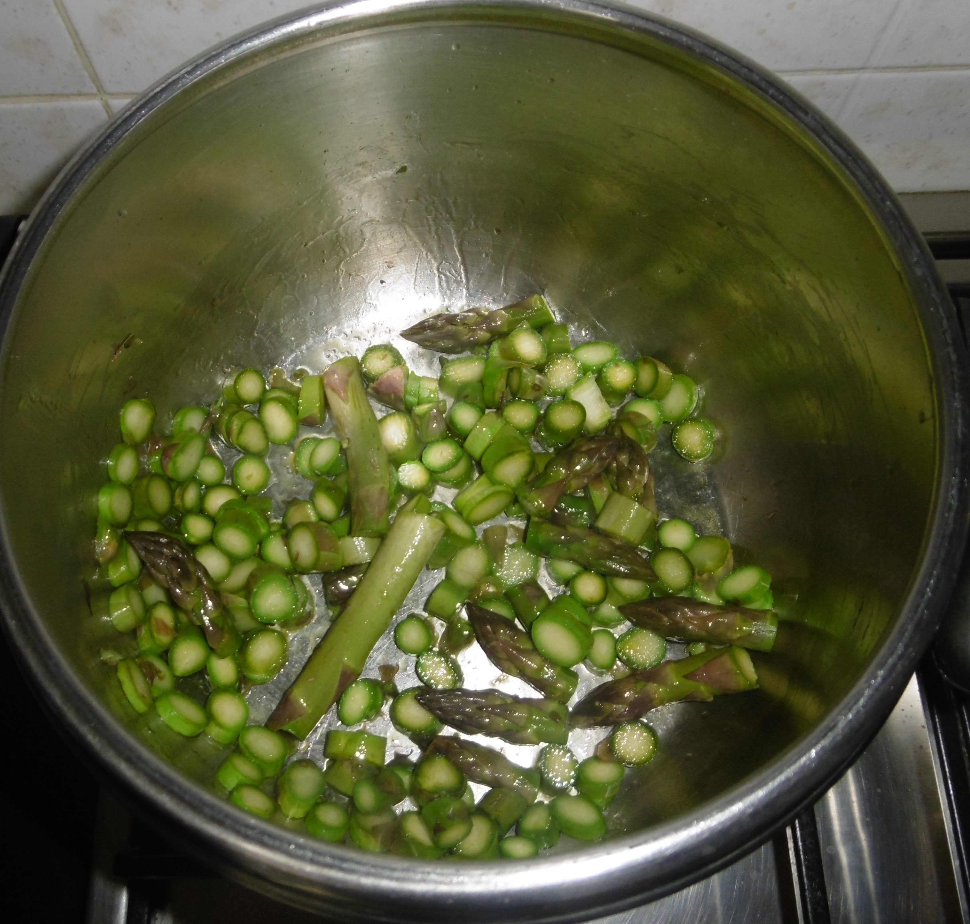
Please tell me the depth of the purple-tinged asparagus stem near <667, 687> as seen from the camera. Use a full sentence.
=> From the viewpoint of this photo, the purple-tinged asparagus stem near <667, 687> is 28.3 centimeters away.
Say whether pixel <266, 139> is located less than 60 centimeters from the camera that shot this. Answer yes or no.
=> yes
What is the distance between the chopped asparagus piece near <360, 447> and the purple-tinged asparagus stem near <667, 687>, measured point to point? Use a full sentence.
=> The 3D distance between the chopped asparagus piece near <360, 447> and the purple-tinged asparagus stem near <667, 687> comes to 10.6 centimeters.
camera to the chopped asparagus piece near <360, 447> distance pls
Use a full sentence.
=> The chopped asparagus piece near <360, 447> has a depth from the camera of 30.4 centimeters.
